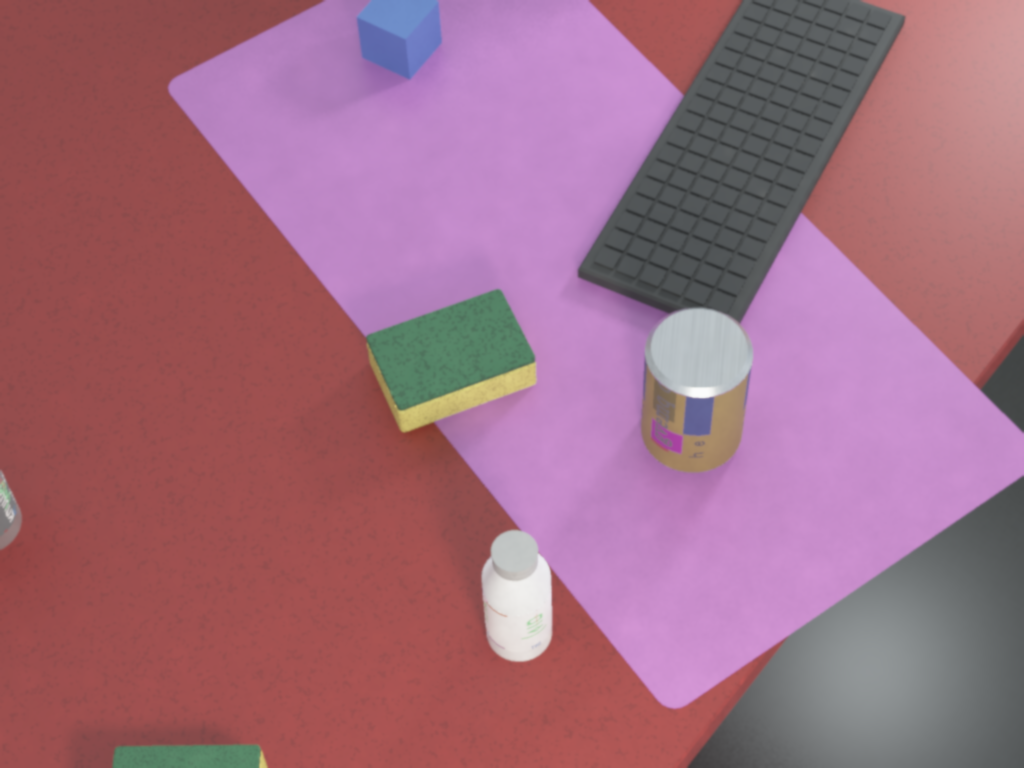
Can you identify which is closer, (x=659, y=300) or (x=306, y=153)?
(x=659, y=300)

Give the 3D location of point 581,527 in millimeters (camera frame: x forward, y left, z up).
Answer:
(1365, -49, -102)

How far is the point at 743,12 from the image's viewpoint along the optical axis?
161.3 cm

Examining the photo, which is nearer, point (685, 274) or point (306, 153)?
point (685, 274)

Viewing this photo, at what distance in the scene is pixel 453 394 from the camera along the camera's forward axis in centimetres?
139.6

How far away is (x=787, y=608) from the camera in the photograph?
1326mm

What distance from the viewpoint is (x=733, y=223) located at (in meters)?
1.488

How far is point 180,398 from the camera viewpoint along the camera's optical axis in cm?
143.5

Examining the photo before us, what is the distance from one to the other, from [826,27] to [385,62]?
0.369 meters

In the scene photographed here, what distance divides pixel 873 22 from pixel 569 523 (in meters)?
0.531

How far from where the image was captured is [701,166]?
1.521 m

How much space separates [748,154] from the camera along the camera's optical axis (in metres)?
1.525

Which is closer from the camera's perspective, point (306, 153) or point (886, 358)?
point (886, 358)

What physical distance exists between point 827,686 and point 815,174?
82.0 centimetres

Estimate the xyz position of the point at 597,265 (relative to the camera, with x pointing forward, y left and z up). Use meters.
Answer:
(1.473, -0.066, 0.091)

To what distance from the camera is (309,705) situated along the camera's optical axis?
4.255 ft

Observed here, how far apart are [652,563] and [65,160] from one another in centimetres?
59.7

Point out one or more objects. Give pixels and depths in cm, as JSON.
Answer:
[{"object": "can", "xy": [695, 389], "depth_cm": 129.6}, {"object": "keyboard", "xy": [741, 155], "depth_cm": 152.4}]
